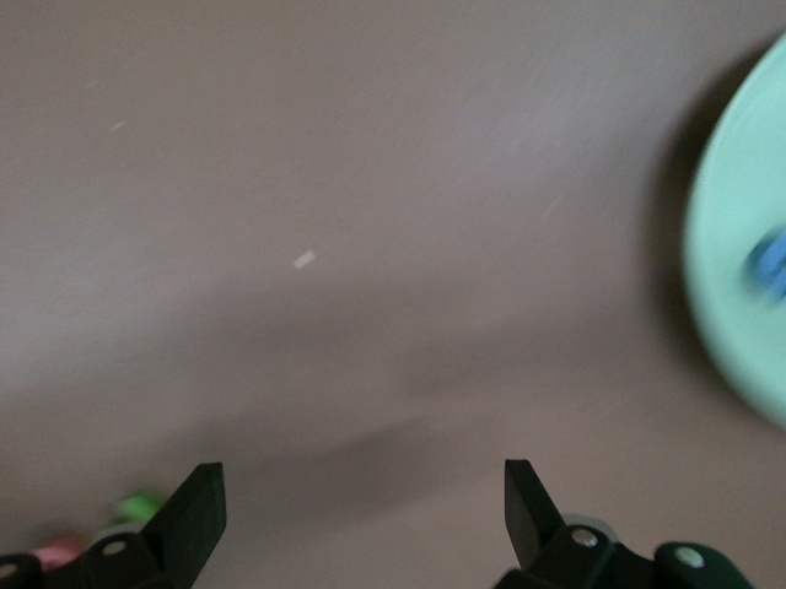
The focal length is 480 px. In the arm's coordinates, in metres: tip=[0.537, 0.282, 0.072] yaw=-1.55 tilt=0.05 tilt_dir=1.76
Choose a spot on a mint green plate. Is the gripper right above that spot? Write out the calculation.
Mint green plate: at (738, 199)
Spot straight below the gripper: (380, 396)
Offset right in the image: about 0.165 m
Offset up in the image: about 0.094 m
Image right, in the arm's axes = (cos(yaw), sin(yaw)) = (cos(-1.55), sin(-1.55)) = (0.021, -1.000)
Image up, in the arm's axes = (-sin(yaw), cos(yaw)) = (1.000, 0.021)
Move = offset right * image right + offset up * image up = 0.165 * (0.021, -1.000) + 0.094 * (1.000, 0.021) = (0.097, -0.163) m
Goal = tip + move = (0.537, 0.282) + (0.097, -0.163) = (0.634, 0.119) m
Length of the move = sqrt(0.097^2 + (-0.163)^2) = 0.190 m
Lined up (within 0.02 m)? 0.190 >= 0.02, so no
